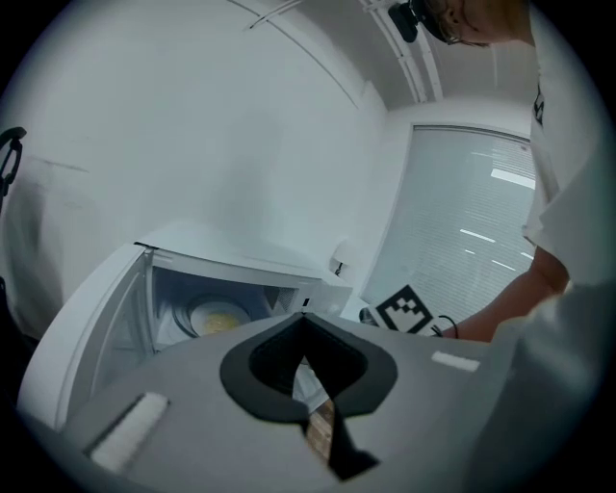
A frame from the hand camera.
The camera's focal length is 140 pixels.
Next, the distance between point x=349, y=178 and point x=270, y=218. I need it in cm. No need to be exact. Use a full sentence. The distance of point x=349, y=178 from point x=270, y=218 is about 68 centimetres.
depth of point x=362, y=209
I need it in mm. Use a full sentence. The camera is separated from point x=362, y=209 by 1188 millimetres.
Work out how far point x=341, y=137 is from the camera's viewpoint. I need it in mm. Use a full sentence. From where the picture was taken, point x=341, y=137 is about 843 millimetres away.
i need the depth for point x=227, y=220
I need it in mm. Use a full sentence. Measured from the camera, point x=227, y=220 is 615 millimetres away.
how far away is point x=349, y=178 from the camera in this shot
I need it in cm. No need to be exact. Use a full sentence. The camera is separated from point x=349, y=178 by 101 centimetres.
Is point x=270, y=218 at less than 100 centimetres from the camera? yes
